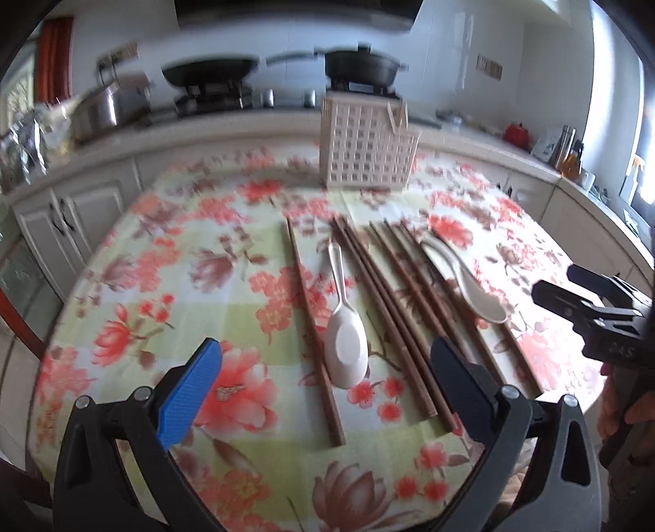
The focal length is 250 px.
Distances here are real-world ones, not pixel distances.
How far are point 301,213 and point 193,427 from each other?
0.276 metres

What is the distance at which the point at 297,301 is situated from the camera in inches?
8.66

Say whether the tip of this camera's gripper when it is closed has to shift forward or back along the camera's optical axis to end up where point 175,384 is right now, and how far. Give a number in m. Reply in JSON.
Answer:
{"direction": "back", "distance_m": 0.059}

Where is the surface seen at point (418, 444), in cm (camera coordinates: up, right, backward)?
(-12.0, 6.3, -13.4)

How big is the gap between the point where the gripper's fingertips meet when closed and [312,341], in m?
0.067

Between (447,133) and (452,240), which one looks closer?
(452,240)

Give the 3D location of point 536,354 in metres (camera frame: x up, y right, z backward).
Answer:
(-0.088, 0.219, -0.184)

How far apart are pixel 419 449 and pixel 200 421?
0.495ft

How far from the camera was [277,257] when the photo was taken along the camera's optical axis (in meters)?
0.261

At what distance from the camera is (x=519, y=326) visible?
210 millimetres

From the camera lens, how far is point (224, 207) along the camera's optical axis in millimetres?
332

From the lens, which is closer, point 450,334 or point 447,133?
point 450,334

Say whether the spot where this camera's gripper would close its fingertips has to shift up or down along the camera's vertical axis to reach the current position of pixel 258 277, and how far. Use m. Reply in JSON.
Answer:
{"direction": "up", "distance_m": 0.027}

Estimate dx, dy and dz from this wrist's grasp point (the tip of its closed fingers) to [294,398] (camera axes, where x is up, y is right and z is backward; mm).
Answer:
(-54, -22, -27)

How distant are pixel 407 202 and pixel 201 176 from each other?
37.6 cm

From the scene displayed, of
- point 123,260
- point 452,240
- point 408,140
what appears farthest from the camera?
point 408,140

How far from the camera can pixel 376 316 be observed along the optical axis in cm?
21.4

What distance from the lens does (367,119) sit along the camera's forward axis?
12.22 inches

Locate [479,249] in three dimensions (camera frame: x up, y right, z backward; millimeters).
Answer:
(28, 212, -306)

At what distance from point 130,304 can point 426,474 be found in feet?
0.958

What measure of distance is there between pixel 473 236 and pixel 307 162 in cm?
34.4

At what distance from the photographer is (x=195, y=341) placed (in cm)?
18.0

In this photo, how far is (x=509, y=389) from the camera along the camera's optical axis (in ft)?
0.209

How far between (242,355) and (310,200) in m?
0.247

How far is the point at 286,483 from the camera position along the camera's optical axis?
11.3cm

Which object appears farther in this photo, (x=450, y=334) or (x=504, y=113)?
(x=504, y=113)

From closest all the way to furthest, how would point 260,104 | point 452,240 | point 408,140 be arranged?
point 452,240 < point 408,140 < point 260,104
